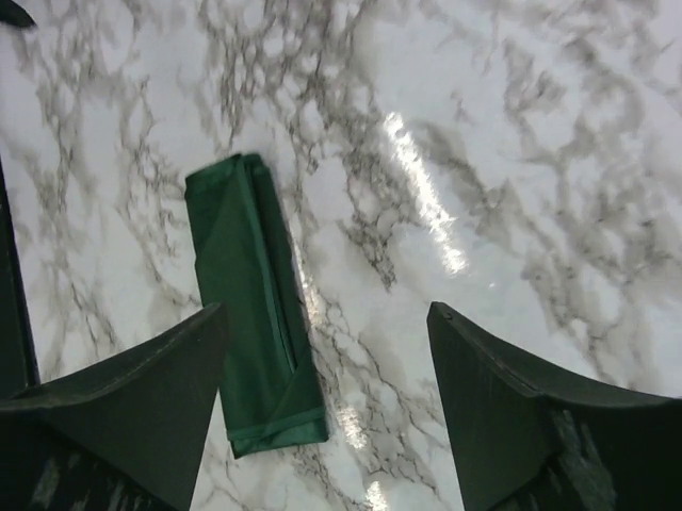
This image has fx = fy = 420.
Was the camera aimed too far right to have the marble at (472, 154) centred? no
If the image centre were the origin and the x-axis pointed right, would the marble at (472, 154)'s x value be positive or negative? positive
